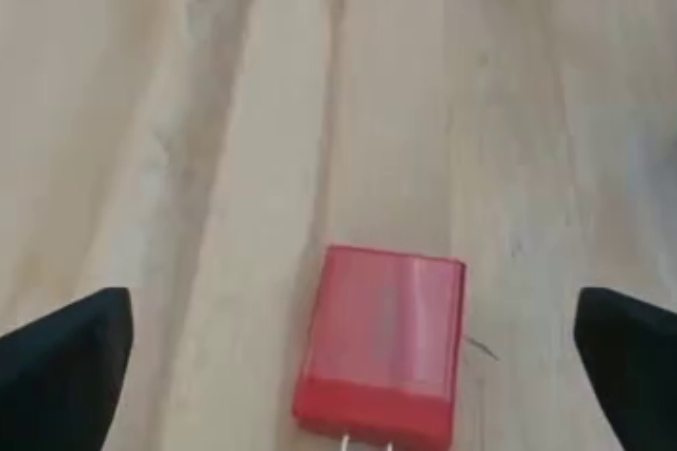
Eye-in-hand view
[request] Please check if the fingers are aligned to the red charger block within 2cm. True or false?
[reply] False.
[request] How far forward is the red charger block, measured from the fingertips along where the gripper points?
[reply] 4.8cm.
